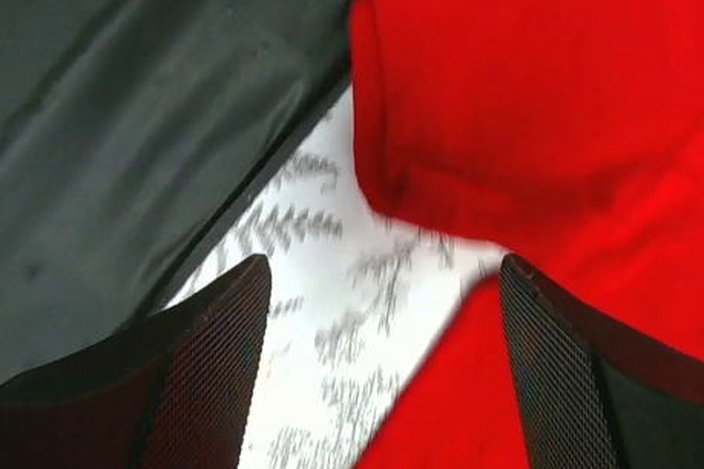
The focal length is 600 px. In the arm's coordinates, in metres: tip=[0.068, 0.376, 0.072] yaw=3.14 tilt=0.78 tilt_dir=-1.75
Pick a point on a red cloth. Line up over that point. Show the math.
Red cloth: pixel (614, 20)
Where the gripper would land: (358, 230)
Error right in the image ≈ 0.087 m
Error up in the image ≈ 0.069 m
Image right, in the arm's axes = (cos(yaw), sin(yaw)) = (cos(3.14), sin(3.14)) = (-1.000, 0.002)
Image up, in the arm's axes = (-sin(yaw), cos(yaw)) = (-0.002, -1.000)
Move = error right × image right + error up × image up = 0.087 × (-1.000, 0.002) + 0.069 × (-0.002, -1.000) = (-0.087, -0.069) m
New position = tip + move = (0.068, 0.376) + (-0.087, -0.069) = (-0.019, 0.307) m
Length of the move = √((-0.087)² + (-0.069)²) = 0.111 m
Lined up before the move (within 0.02 m)? 0.111 ≥ 0.02, so no
